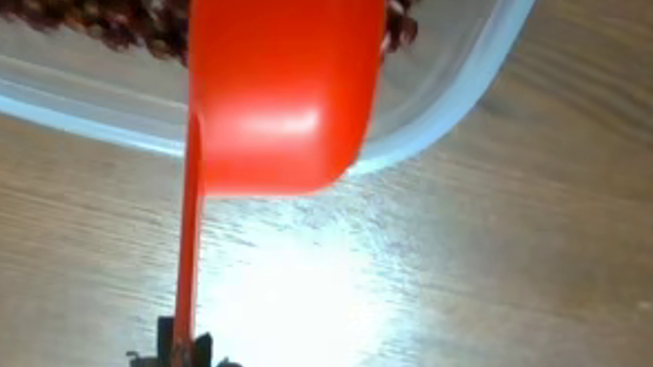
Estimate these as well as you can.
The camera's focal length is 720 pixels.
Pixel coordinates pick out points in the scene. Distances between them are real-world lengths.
The distance of the spot at 560,305 from the spot at 138,330 is about 17.1 cm.
The depth of the spot at 105,43 is 17.6 cm.
The spot at 596,194 lies at roughly 29.2 cm from the camera.
The spot at 318,34 sits 8.4 cm from the camera.
